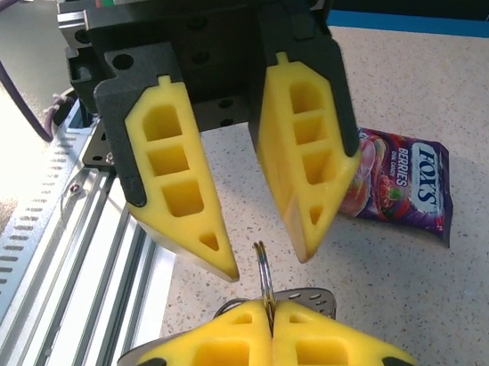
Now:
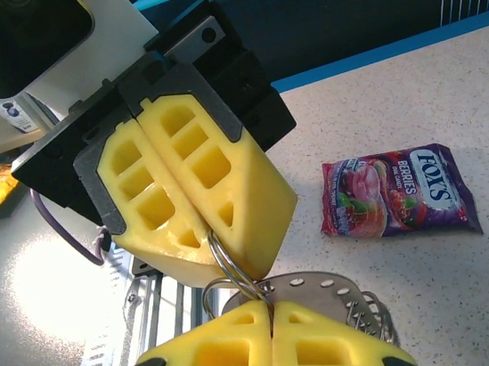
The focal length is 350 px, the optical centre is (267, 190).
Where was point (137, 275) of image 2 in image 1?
[87, 166]
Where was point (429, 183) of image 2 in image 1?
[421, 182]
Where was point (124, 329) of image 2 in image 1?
[58, 218]
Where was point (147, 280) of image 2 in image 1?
[97, 174]
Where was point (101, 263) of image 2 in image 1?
[49, 139]
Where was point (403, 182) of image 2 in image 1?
[398, 171]
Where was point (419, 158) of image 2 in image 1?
[420, 152]
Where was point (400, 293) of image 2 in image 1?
[353, 277]
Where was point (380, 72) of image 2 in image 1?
[411, 45]
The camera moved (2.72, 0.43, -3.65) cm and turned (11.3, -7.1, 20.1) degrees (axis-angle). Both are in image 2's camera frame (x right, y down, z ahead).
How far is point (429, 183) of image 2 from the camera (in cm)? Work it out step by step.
Match in image 1: (421, 182)
Lens distortion: small
With the camera's turn undone = (421, 182) rotated by (-11.3, 7.1, -20.1) degrees = (474, 188)
Shift in x = 474 − 429 = 45 px
Pixels from centre = 474 − 267 = 207 px
Depth = (focal length × move right − pixels from centre × move ahead) / shift = (350 × 2.72 − 207 × (-3.65)) / 45 = (952 − (-755.55)) / 45 = 1707.55 / 45 = 37.9 cm
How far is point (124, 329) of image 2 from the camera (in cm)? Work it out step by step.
Match in image 1: (58, 218)
Lens distortion: small
With the camera's turn undone = (58, 218) rotated by (-11.3, 7.1, -20.1) degrees = (136, 348)
Shift in y = 348 − 329 = 19 px
Pixels from centre = 348 − 190 = 158 px
Depth = (focal length × move down − pixels from centre × move ahead) / shift = (350 × 0.43 − 158 × (-3.65)) / 19 = (150.5 − (-576.7)) / 19 = 727.2 / 19 = 38.3 cm
